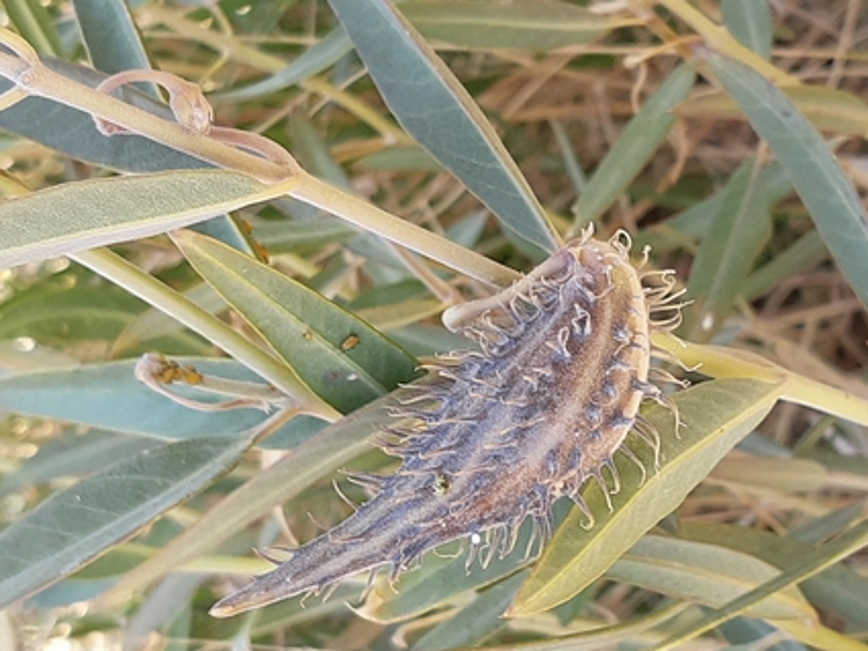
[INFO] the spot at x=442, y=566 depth from viewpoint: 208 millimeters
[INFO] further back: the lanceolate leaf located at x=836, y=211 or the dried seed pod located at x=497, y=421: the lanceolate leaf
[INFO] the green stem located at x=205, y=327 observed depth: 192 millimeters
